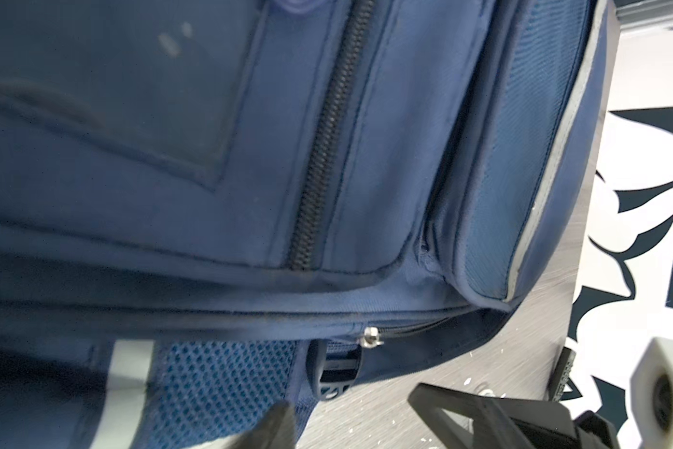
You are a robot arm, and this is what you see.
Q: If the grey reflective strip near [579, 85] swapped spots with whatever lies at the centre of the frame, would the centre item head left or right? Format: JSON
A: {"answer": "right"}
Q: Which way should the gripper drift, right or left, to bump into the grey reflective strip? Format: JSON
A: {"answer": "right"}
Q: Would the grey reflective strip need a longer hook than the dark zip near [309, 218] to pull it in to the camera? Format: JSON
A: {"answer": "yes"}
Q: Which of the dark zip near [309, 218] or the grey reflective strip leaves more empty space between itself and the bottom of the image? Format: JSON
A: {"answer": "the grey reflective strip"}
